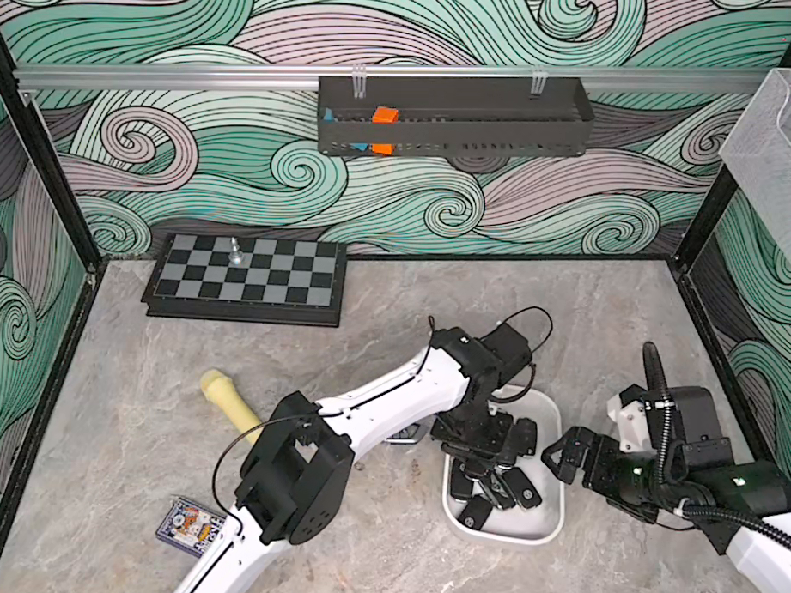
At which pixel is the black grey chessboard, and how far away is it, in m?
(197, 275), 1.155 m
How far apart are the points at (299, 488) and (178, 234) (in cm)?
77.5
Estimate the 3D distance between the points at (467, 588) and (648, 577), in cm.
24.9
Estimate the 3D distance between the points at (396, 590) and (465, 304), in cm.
53.2
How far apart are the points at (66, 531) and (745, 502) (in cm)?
83.9
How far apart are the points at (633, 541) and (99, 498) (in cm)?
77.4
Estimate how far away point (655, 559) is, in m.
0.862
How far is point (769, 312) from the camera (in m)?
1.037
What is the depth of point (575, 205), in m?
1.193
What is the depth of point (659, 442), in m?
0.632
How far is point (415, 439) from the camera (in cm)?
97.4
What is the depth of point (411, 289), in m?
1.193
